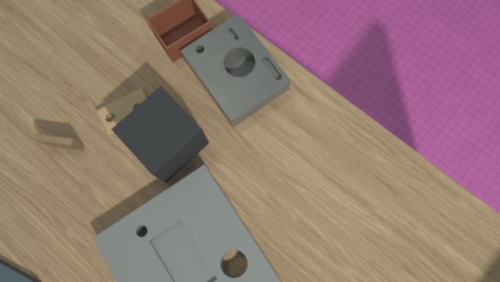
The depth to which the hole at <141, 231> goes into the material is 26mm.
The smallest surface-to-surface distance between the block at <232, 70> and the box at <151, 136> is 39mm.
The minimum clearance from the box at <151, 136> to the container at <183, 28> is 64mm.
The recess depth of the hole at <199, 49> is 13mm.
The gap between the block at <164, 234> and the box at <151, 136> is 14mm.
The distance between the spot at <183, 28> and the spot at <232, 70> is 99mm.
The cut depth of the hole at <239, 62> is 30mm.
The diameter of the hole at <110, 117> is 13mm.
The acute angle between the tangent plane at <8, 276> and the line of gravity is 90 degrees.
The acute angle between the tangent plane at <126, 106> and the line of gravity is 90 degrees.
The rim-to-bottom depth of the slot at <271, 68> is 8mm.
